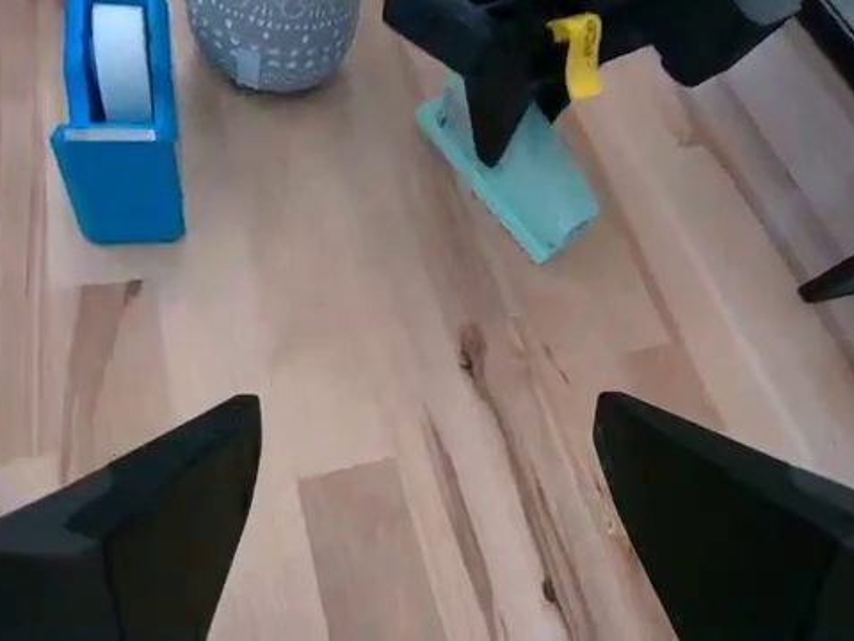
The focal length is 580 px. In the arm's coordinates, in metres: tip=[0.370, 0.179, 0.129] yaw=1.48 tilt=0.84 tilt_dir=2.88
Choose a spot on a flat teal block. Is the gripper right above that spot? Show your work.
Flat teal block: at (507, 159)
Spot straight below the gripper: (347, 524)
Gap right in the picture ≈ 0.082 m
Gap up in the picture ≈ 0.194 m
Picture right, in the arm's axes = (cos(yaw), sin(yaw)) = (cos(1.48), sin(1.48)) = (0.091, 0.996)
Picture up, in the arm's axes = (-sin(yaw), cos(yaw)) = (-0.996, 0.091)
Move = gap right × picture right + gap up × picture up = 0.082 × (0.091, 0.996) + 0.194 × (-0.996, 0.091) = (-0.186, 0.099) m
Goal = tip + move = (0.370, 0.179) + (-0.186, 0.099) = (0.184, 0.278) m
Distance to move = √((-0.186)² + 0.099²) = 0.211 m
Lined up (within 0.02 m)? 0.211 ≥ 0.02, so no
